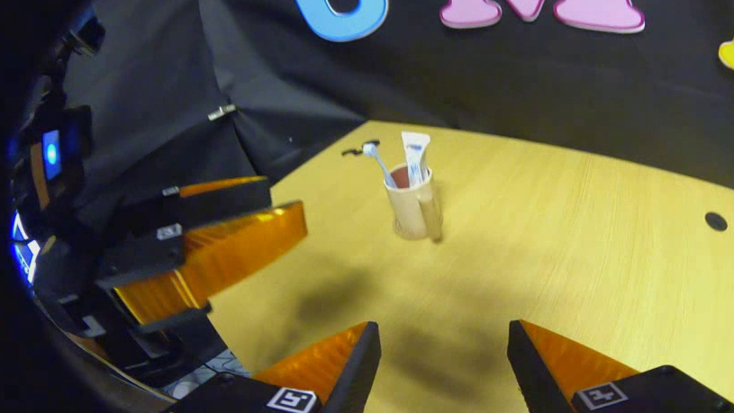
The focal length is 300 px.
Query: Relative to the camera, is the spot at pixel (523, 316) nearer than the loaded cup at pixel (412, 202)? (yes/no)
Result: Yes.
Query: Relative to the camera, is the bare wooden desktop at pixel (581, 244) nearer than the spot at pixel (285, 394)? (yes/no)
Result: No.
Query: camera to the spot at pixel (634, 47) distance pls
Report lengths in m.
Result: Roughly 0.223 m.
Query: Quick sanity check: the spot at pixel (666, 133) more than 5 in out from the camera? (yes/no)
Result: Yes.
